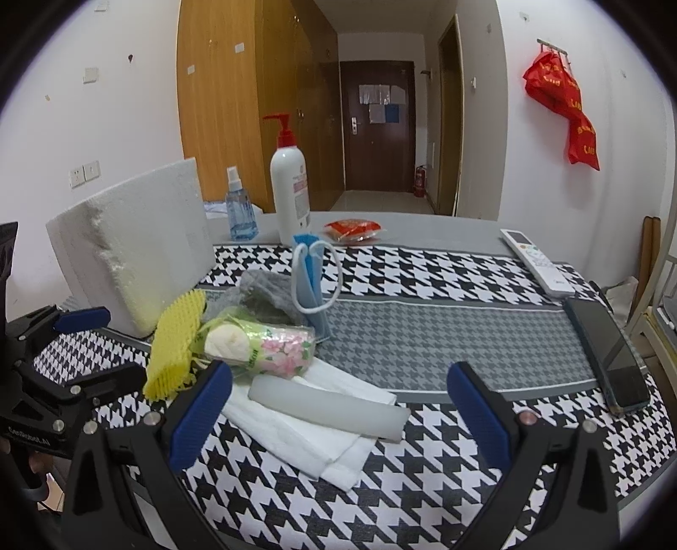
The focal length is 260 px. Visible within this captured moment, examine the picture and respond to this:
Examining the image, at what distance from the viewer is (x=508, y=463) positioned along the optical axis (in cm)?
5.1

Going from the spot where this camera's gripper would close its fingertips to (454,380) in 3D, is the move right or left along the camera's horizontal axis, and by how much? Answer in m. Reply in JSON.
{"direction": "right", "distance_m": 0.049}

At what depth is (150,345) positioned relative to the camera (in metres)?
0.216

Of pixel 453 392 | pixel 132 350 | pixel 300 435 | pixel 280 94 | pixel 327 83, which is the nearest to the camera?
pixel 453 392

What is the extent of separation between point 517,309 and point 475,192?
1520mm

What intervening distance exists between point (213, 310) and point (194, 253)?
0.410 feet

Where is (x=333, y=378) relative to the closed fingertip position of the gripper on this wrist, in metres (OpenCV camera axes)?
(-0.005, 0.029, 0.051)

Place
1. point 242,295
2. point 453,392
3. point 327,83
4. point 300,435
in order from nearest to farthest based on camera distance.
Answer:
1. point 453,392
2. point 300,435
3. point 242,295
4. point 327,83

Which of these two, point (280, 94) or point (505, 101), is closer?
point (505, 101)

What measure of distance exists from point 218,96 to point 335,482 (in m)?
1.692

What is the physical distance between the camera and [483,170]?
4.101 ft

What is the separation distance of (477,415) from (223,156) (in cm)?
164.9

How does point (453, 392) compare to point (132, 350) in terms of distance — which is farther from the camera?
point (132, 350)

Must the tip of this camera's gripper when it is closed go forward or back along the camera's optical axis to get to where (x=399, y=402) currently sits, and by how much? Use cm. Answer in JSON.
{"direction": "forward", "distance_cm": 3.5}

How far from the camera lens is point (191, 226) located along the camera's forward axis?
0.284m

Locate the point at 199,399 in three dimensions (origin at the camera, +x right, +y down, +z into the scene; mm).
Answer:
(-50, 40, 78)

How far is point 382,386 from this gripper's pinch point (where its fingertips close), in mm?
67

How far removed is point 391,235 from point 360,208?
2.707m

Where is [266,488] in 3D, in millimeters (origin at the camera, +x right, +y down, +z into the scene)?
(-43, 118, 115)

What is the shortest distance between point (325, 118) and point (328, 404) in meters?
2.968

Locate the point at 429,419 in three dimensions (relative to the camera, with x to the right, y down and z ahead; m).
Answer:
(0.061, 0.088, 0.151)

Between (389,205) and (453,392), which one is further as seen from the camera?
(389,205)

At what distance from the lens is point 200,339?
16.8 cm

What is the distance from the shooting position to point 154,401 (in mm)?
160

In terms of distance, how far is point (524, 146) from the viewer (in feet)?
2.844

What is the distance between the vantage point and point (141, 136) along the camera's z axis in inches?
36.12

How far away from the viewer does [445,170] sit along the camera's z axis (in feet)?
7.715
